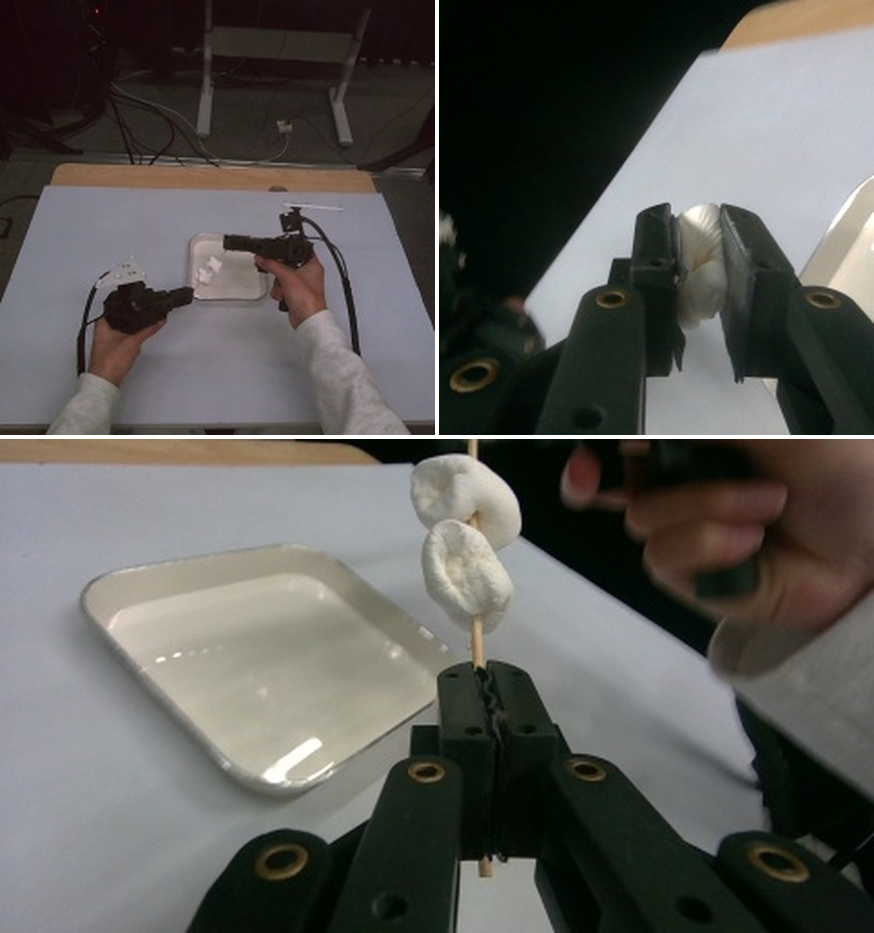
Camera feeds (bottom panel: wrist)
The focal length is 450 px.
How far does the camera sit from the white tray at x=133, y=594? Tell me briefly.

Somewhere near 8.9 inches.

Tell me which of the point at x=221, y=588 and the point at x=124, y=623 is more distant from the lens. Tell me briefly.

The point at x=221, y=588 is farther.

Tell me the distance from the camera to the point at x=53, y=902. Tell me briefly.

The depth is 5.3 inches.

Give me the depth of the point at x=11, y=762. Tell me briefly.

Around 6.2 inches.

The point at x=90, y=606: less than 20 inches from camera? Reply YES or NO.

YES

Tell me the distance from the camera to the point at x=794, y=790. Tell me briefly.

Its depth is about 13.1 inches.

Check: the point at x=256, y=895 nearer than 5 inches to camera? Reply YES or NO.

YES

